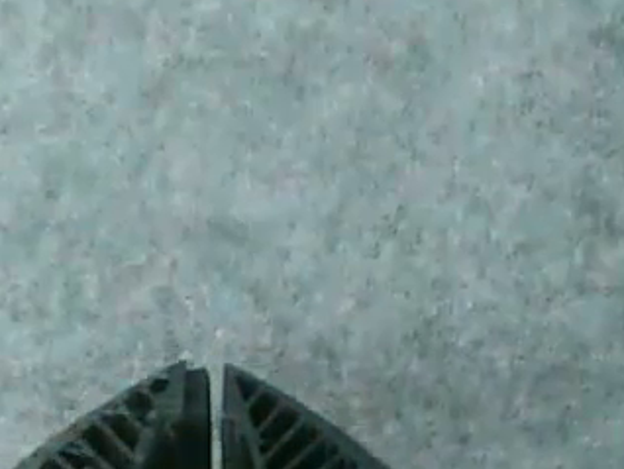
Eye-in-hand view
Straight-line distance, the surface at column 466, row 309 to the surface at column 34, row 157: seventy-six millimetres.
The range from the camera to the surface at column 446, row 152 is one hundred fifty-three millimetres.
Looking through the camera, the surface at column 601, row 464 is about one hundred forty-six millimetres away.
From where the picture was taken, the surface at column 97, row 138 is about one hundred forty-eight millimetres away.
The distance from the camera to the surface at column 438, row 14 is one hundred fifty-eight millimetres.
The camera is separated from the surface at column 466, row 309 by one hundred forty-nine millimetres.
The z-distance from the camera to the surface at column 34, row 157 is one hundred forty-six millimetres.
